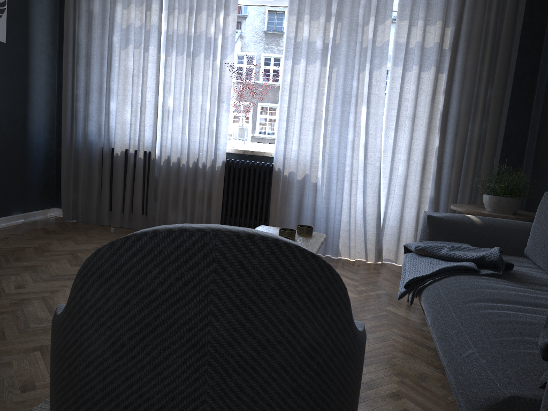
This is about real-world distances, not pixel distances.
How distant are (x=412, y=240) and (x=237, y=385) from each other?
11.5ft

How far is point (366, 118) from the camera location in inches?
153

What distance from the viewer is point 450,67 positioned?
12.2 ft

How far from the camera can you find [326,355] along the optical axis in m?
0.77

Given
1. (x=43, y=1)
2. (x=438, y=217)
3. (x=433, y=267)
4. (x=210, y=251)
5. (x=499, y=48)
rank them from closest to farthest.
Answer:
(x=210, y=251) → (x=433, y=267) → (x=438, y=217) → (x=499, y=48) → (x=43, y=1)

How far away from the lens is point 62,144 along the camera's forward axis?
4.46 m

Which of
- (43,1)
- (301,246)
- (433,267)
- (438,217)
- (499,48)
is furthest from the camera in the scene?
(43,1)

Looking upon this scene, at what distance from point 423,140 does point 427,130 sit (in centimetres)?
9

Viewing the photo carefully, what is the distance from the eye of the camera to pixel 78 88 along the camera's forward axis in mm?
4417

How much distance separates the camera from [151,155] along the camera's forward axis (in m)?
4.34

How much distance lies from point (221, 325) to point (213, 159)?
366 cm

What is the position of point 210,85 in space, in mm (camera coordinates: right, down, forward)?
(-552, -1113, 4133)

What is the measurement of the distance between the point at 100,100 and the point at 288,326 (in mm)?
4168

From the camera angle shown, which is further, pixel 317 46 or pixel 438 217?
pixel 317 46

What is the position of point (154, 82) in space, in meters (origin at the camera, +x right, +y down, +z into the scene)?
(-1.07, -1.17, 4.25)

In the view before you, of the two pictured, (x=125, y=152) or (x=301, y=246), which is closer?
(x=301, y=246)

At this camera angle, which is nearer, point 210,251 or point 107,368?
point 210,251

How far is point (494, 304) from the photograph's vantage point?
1760 millimetres

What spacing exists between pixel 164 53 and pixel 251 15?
889 millimetres

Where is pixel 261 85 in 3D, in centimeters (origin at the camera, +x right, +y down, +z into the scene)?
(-12, -120, 445)

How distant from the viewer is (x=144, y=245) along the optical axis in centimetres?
64

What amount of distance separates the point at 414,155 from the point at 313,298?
3.39 metres

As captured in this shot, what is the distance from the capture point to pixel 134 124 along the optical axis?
434 cm
